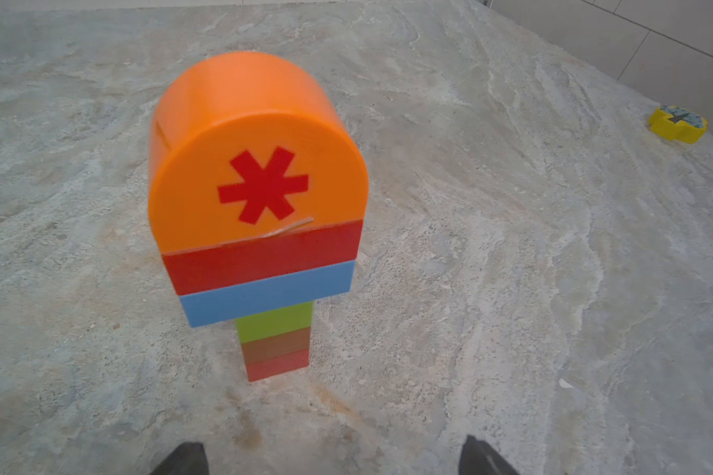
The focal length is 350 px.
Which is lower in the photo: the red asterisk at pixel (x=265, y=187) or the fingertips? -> the fingertips
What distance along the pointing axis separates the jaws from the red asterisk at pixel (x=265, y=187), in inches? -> approx. 0.9 in
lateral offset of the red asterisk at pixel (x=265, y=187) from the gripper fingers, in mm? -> 18 mm left
